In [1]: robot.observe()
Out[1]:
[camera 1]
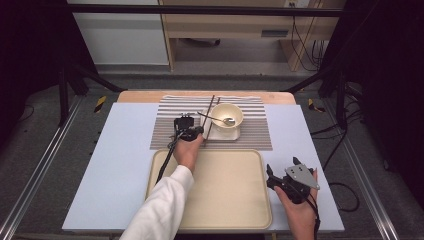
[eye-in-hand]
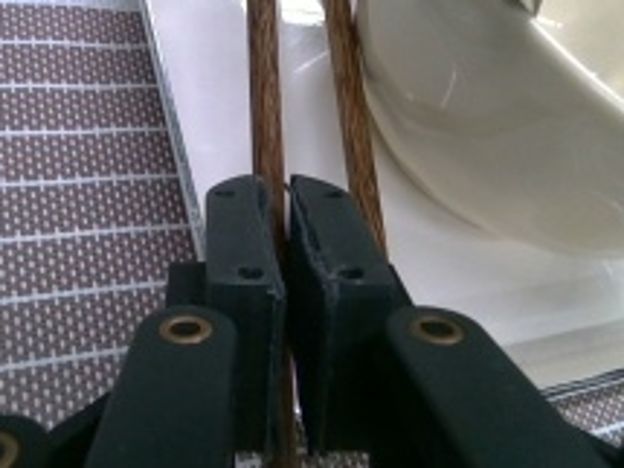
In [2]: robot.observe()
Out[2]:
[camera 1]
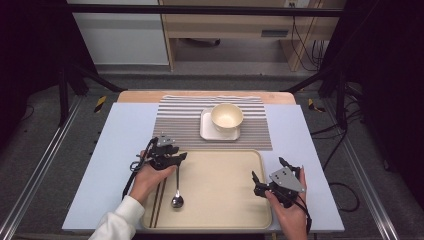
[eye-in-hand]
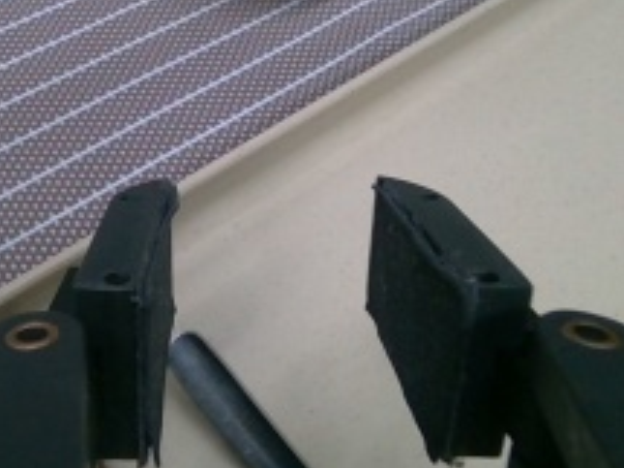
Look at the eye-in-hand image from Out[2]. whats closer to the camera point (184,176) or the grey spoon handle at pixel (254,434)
grey spoon handle at pixel (254,434)
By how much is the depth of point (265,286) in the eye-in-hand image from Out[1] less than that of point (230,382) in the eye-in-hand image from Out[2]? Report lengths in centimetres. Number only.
5.4
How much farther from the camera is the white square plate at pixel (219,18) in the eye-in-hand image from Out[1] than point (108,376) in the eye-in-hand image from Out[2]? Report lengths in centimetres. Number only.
9.6
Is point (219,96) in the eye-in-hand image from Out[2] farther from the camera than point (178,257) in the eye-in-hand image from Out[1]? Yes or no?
Yes
